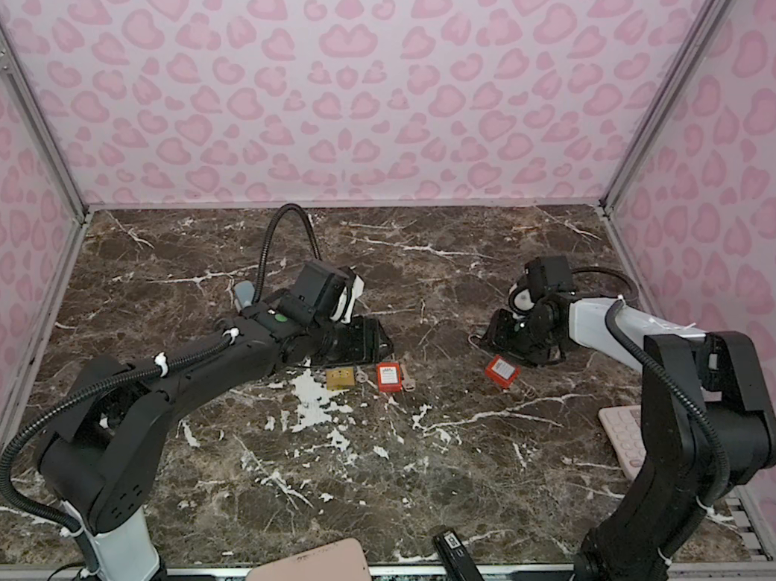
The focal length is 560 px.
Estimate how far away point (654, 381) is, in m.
0.522
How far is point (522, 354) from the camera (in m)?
0.889
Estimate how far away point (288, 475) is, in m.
0.860
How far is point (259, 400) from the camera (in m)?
0.939
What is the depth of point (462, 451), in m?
0.888
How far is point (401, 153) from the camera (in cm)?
117.2
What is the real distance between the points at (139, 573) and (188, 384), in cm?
27.2
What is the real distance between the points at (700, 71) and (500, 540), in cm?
86.1
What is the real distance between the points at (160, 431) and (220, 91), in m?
0.743
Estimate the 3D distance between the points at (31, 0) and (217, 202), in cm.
52.1
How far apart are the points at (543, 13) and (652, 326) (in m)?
0.605
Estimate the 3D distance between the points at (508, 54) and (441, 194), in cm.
34.5
